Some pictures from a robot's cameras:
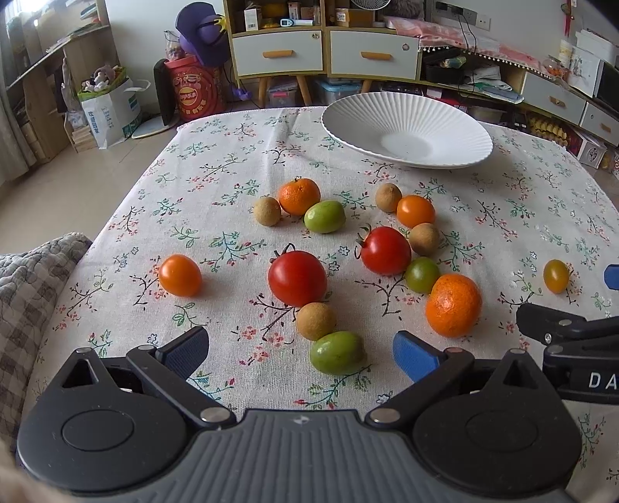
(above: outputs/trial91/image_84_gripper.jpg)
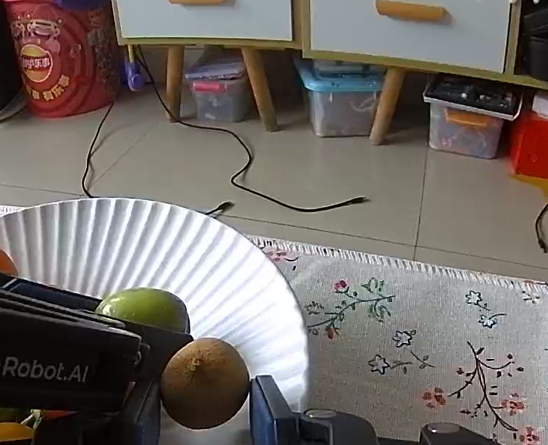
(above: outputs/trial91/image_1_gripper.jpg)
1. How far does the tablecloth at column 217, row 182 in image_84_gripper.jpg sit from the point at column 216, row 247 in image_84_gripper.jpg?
10.5 centimeters
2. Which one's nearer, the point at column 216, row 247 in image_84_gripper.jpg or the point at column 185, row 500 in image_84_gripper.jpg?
the point at column 185, row 500 in image_84_gripper.jpg
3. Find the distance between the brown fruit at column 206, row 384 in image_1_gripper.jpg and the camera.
13.5 centimeters
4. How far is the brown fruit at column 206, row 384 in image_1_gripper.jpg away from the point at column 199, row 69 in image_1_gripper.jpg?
109.8 centimeters
